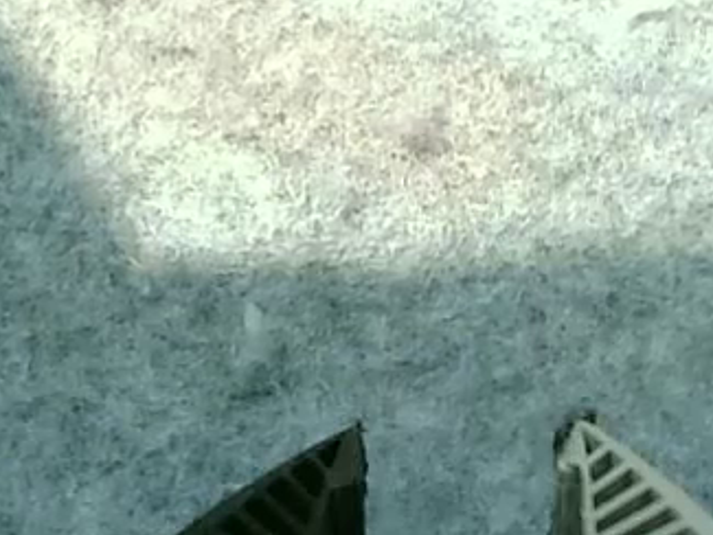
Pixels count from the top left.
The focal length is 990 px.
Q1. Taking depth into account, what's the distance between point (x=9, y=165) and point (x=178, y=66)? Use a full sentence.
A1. The real-world distance between point (x=9, y=165) and point (x=178, y=66) is approximately 1.4 inches.

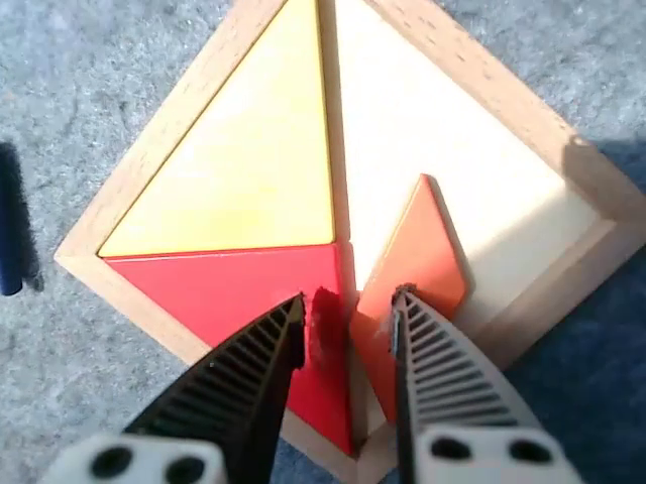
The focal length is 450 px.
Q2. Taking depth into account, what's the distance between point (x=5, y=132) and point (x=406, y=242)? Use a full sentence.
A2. The real-world distance between point (x=5, y=132) and point (x=406, y=242) is approximately 4.9 inches.

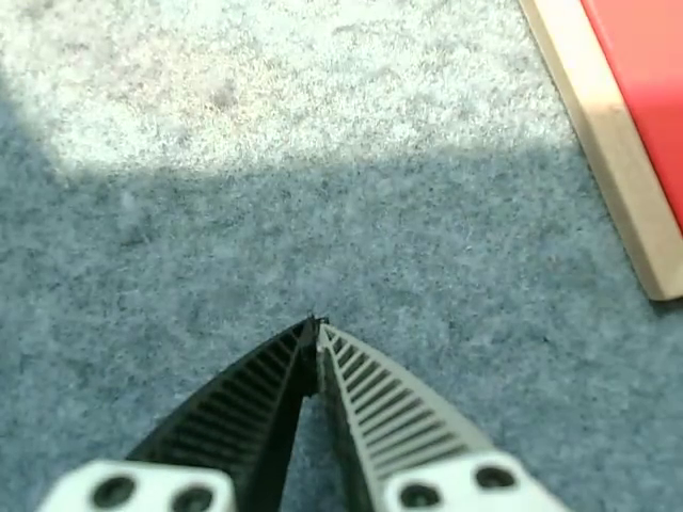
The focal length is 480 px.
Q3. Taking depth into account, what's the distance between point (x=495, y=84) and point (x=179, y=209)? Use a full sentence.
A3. The real-world distance between point (x=495, y=84) and point (x=179, y=209) is approximately 3.8 inches.

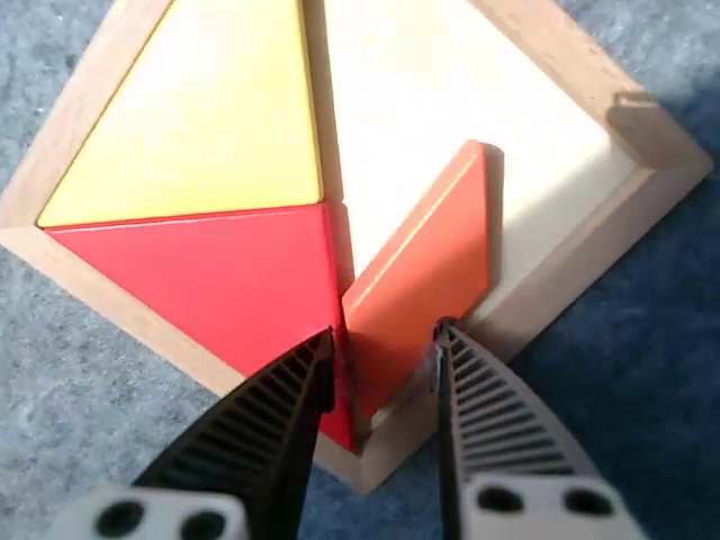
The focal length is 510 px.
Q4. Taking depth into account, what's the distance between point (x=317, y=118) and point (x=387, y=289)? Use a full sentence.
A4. The real-world distance between point (x=317, y=118) and point (x=387, y=289) is approximately 1.7 inches.

